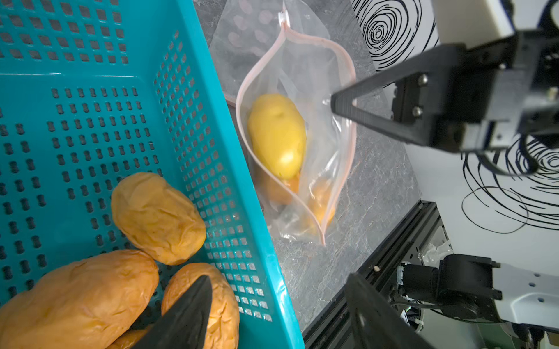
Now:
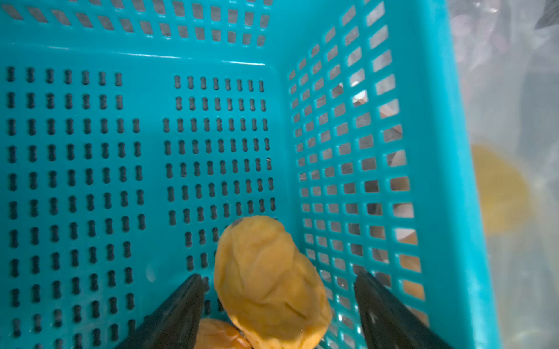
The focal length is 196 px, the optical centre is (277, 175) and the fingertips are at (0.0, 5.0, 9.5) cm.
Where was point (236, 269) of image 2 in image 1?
[124, 200]
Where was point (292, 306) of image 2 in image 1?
[164, 210]
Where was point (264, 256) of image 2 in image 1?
[140, 187]
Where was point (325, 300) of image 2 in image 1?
[192, 209]
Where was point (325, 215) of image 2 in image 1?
[199, 172]
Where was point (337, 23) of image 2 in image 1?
[167, 49]
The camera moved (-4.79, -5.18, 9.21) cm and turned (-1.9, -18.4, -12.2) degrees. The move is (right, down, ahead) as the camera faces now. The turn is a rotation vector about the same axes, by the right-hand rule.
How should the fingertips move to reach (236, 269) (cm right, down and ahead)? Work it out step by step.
In image 1: (124, 200)
Lens distortion: small
Corrected for the turn = (124, 200) rotated by (1.9, 18.4, 12.2) degrees = (206, 168)
Shift in y = 168 − 269 = -101 px
Pixels from centre = 168 − 175 = -7 px
Depth = (focal length × move down − pixels from centre × move ahead) ÷ shift = (196 × (-5.18) − (-7) × 9.21) ÷ (-101) = (-1015.28 − (-64.47)) ÷ (-101) = -950.81 ÷ (-101) = 9.4 cm
Right of the camera ≈ -2.0 cm
Down from the camera ≈ 4.2 cm
Offset = (right, down, depth) − fingertips = (-2.0, 4.2, 9.4) − (0.0, 5.0, 9.5) = (-2.0, -0.8, -0.1) cm
If I closed now, would that point be between the fingertips? maybe
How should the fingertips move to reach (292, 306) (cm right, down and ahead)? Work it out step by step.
In image 1: (164, 210)
Lens distortion: small
Corrected for the turn = (164, 210) rotated by (1.9, 18.4, 12.2) degrees = (233, 184)
Shift in y = 184 − 306 = -122 px
Pixels from centre = 184 − 175 = 9 px
Depth = (focal length × move down − pixels from centre × move ahead) ÷ shift = (196 × (-5.18) − 9 × 9.21) ÷ (-122) = (-1015.28 − 82.89) ÷ (-122) = -1098.17 ÷ (-122) = 9.0 cm
Right of the camera ≈ 0.7 cm
Down from the camera ≈ 5.6 cm
Offset = (right, down, depth) − fingertips = (0.7, 5.6, 9.0) − (0.0, 5.0, 9.5) = (0.7, 0.6, -0.5) cm
If I closed now, would that point be between the fingertips? yes
